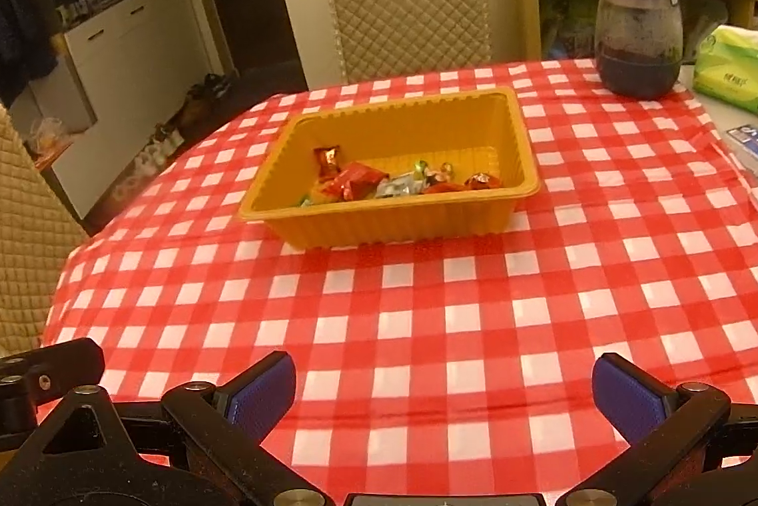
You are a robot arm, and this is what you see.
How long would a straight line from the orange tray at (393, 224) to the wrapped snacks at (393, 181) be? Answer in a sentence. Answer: The orange tray at (393, 224) and the wrapped snacks at (393, 181) sit about 8.4 cm from each other.
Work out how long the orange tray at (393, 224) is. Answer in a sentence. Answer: In real life, the orange tray at (393, 224) is about 28.0 cm long.
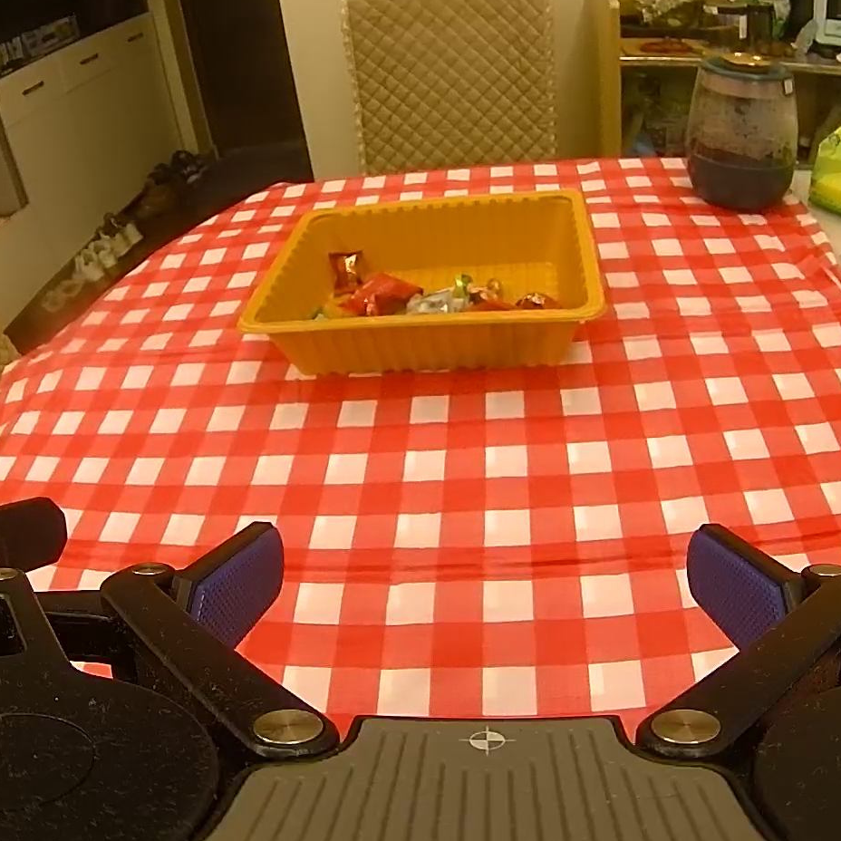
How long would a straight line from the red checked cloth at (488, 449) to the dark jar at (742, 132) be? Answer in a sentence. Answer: The red checked cloth at (488, 449) and the dark jar at (742, 132) sit about 45.5 cm from each other.
